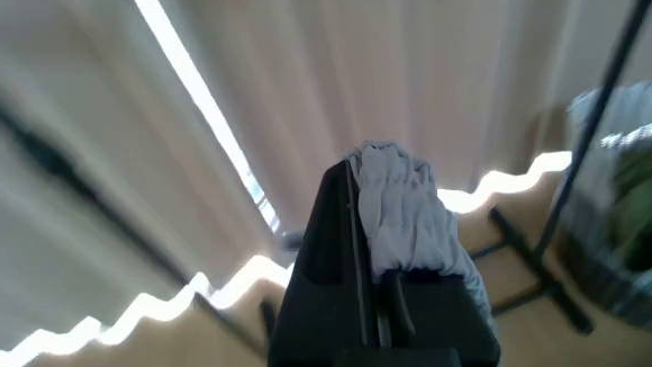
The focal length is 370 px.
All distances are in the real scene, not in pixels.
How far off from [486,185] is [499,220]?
4.68 inches

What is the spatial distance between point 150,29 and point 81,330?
104.9 cm

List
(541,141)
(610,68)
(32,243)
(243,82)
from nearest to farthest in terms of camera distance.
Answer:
(610,68), (243,82), (32,243), (541,141)

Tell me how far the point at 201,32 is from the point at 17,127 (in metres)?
0.354

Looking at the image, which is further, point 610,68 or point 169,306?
point 169,306

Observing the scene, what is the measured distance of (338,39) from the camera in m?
0.728

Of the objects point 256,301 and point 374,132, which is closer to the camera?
point 374,132

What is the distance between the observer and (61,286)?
100.3cm

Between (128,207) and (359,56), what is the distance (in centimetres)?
59.1

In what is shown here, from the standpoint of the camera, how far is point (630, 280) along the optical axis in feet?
2.514

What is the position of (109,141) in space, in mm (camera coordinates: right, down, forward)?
(-406, -80, 703)

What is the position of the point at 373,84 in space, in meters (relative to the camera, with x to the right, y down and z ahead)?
(0.104, -0.214, 0.799)

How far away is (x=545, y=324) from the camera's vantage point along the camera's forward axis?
35.31 inches

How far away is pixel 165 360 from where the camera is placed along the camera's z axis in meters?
1.070

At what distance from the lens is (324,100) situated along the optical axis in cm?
78.1

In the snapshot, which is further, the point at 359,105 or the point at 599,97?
the point at 359,105

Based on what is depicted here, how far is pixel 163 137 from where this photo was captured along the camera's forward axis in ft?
2.568

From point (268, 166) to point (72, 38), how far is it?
16.84 inches

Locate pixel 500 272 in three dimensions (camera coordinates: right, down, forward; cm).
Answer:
(48.6, 24.7, 101.2)

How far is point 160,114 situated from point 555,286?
102.4cm

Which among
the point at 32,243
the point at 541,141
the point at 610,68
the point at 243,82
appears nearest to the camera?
the point at 610,68

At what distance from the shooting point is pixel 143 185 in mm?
794

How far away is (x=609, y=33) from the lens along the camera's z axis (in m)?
0.874
